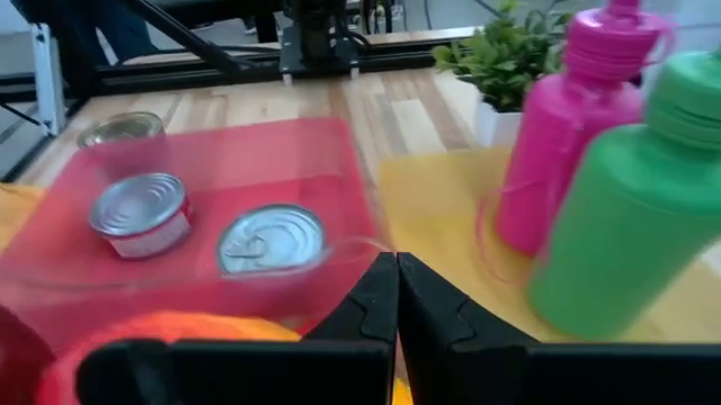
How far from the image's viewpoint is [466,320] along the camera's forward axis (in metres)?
0.07

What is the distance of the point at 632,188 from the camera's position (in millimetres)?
179

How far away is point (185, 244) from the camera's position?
33.4 cm

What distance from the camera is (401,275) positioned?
0.289 ft

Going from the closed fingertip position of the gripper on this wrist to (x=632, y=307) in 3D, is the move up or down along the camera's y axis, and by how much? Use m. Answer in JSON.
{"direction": "down", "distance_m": 0.046}

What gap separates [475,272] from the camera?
303mm

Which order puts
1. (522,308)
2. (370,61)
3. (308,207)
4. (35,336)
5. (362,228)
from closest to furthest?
(35,336)
(522,308)
(362,228)
(308,207)
(370,61)

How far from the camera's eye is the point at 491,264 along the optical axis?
308 millimetres

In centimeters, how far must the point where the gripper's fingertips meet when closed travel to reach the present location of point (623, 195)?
14.3

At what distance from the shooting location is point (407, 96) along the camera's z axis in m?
0.53

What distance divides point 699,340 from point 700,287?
5.2cm

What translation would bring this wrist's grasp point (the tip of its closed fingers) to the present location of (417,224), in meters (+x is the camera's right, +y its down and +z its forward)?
(0.043, 0.001, 0.237)

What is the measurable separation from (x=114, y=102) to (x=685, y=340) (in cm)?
71.2

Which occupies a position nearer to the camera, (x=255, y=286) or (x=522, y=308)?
(x=255, y=286)

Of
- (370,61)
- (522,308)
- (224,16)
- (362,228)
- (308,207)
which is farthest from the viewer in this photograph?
(224,16)

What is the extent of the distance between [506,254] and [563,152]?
0.11 metres

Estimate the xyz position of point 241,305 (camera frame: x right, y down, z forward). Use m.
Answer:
(-0.073, 0.062, 0.224)

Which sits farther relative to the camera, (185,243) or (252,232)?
(185,243)

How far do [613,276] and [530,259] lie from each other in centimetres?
10.3

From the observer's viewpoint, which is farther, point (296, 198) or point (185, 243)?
point (296, 198)

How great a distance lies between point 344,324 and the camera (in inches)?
2.49

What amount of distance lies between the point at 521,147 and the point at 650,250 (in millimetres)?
110

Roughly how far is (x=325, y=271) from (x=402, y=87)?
410 millimetres

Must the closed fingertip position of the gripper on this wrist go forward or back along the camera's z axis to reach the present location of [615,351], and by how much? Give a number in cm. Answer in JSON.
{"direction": "back", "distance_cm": 7.4}

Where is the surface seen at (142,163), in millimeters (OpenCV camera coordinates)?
(-216, -40, 361)

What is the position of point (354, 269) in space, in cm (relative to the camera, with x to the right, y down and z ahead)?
(-0.4, 4.0, 22.2)

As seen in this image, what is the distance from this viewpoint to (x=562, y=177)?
0.800 feet
